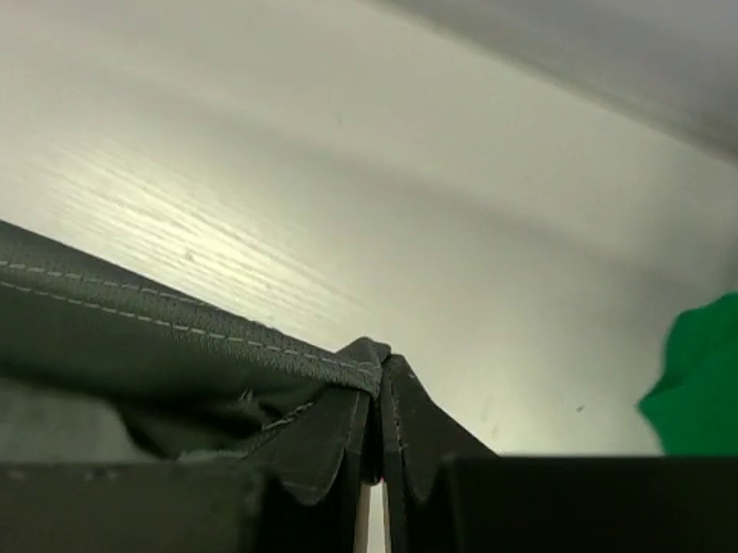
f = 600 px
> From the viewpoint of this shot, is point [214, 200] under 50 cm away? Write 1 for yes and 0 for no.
1
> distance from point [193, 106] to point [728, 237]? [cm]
37.5 cm
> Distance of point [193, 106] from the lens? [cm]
41.6 cm
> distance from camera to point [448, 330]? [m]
0.379 m
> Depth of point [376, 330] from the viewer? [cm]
37.8 cm
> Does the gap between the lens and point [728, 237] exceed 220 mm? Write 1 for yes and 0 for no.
1
